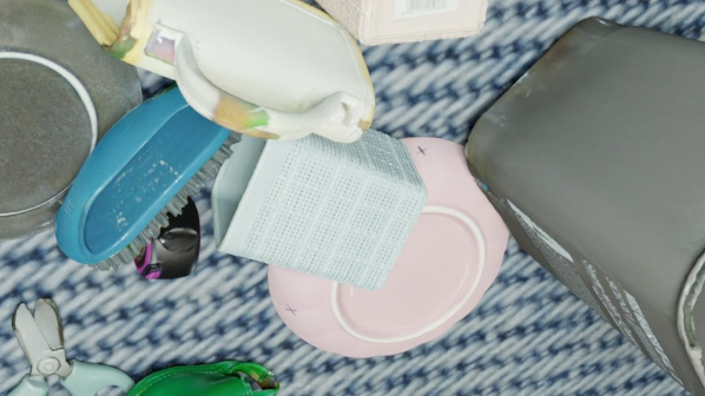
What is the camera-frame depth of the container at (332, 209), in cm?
68.7
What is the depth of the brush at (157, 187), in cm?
65.6
